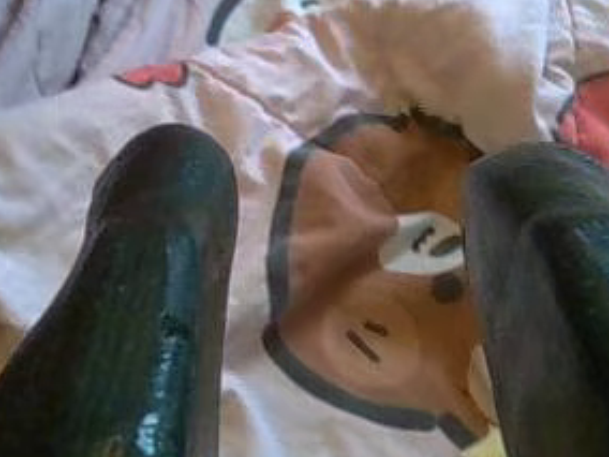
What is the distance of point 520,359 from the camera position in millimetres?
85

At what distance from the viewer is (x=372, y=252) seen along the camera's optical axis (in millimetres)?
418

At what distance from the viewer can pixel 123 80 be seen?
43.0 cm

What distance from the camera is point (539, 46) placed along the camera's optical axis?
1.451 ft

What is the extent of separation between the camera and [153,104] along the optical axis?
42.6cm

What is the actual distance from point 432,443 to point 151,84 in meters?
0.21

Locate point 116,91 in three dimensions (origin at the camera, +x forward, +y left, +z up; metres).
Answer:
(0.422, 0.092, 0.067)

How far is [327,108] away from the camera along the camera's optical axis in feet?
1.51

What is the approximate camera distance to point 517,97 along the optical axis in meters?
0.43

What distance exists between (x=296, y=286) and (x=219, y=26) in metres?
0.21

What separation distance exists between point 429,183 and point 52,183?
0.634 feet

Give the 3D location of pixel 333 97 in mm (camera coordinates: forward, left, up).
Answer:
(464, -16, 70)

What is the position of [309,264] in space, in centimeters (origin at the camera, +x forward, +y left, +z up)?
(40.2, -0.2, -1.6)

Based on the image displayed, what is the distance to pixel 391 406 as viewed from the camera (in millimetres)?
398

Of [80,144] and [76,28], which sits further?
[76,28]

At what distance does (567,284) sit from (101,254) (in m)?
0.04

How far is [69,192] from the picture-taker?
0.39 meters

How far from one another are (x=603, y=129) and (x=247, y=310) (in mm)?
202

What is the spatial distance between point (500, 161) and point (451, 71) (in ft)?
1.21
